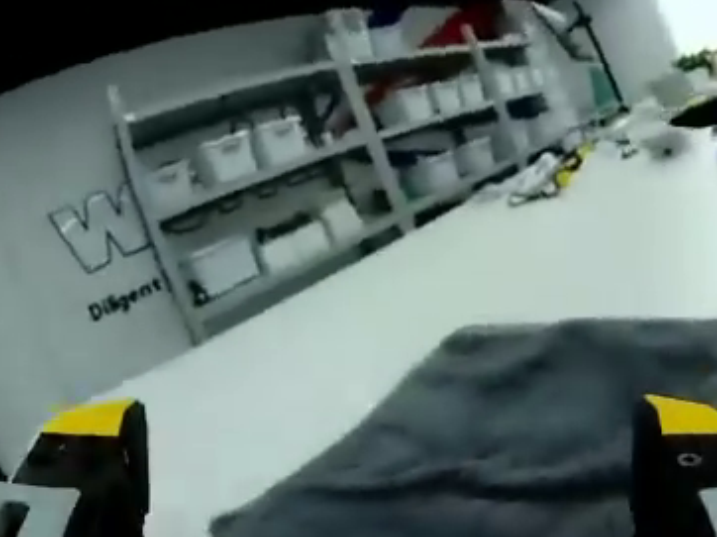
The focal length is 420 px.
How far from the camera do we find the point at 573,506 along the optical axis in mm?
196

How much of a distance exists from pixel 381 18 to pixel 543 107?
2.15 meters

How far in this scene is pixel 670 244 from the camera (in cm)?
44.2

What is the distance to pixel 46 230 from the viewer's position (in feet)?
6.97

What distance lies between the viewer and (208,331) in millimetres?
2607

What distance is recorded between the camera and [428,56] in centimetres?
309.4

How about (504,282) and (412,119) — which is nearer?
(504,282)

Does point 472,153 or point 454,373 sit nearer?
point 454,373

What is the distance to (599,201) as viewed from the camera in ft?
2.59

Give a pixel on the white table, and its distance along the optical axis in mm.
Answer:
(399, 323), 658 mm

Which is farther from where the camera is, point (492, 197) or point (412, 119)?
point (412, 119)

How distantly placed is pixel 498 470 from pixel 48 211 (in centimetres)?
283.1

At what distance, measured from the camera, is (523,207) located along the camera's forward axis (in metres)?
1.07

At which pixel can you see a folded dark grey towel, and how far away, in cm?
[533,462], 25.0 cm

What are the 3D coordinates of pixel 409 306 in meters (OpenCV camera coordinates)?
(0.086, 0.065, 0.716)

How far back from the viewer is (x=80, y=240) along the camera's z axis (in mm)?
2251

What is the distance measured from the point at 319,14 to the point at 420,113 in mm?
1447

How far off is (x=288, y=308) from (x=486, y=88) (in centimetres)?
313.0

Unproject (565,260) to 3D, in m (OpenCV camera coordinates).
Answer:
(0.311, -0.006, 0.582)
